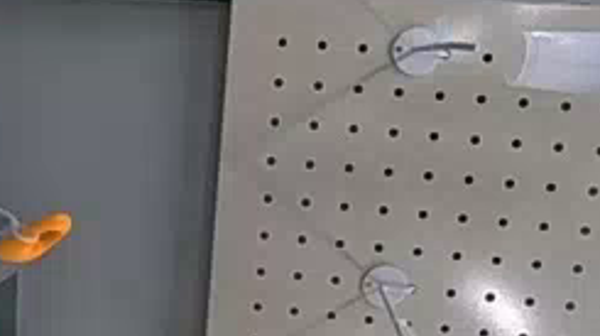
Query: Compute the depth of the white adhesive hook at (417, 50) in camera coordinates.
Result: 37 centimeters
